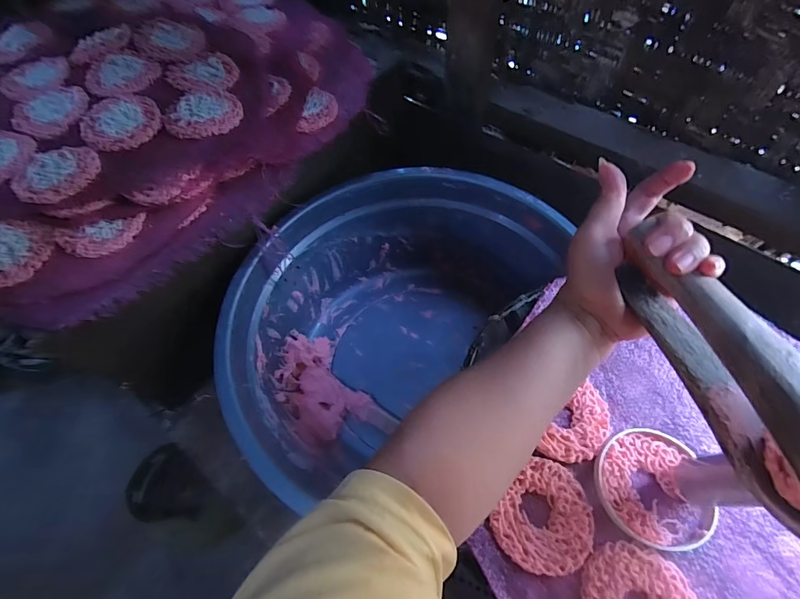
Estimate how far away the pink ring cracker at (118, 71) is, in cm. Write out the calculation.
Edge pixels: (85, 79), (162, 69)
Physical size ≈ 9.1 cm
Size in the image = √((162 - 85)² + (79 - 69)²) = 78 px
Focal length ≈ 400 px
Distance = focal length · physical size / size in the image = 400 · 9.1 / 78 = 46.7 cm
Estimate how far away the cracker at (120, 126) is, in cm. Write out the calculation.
Edge pixels: (79, 128), (161, 118)
Physical size ≈ 8.9 cm
Size in the image = √((161 - 79)² + (128 - 118)²) = 83 px
Distance = focal length · physical size / size in the image = 400 · 8.9 / 83 = 42.9 cm
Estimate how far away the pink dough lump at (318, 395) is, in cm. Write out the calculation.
Edge pixels: (284, 344), (342, 426)
Physical size ≈ 13.4 cm
Size in the image = √((342 - 284)² + (426 - 344)²) = 100 px
Distance = focal length · physical size / size in the image = 400 · 13.4 / 100 = 53.6 cm
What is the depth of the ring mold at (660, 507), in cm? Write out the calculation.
Edge pixels: (603, 507), (718, 507)
Physical size ≈ 9.1 cm
Size in the image = 718 - 603 = 115 px
Distance = focal length · physical size / size in the image = 400 · 9.1 / 115 = 31.7 cm
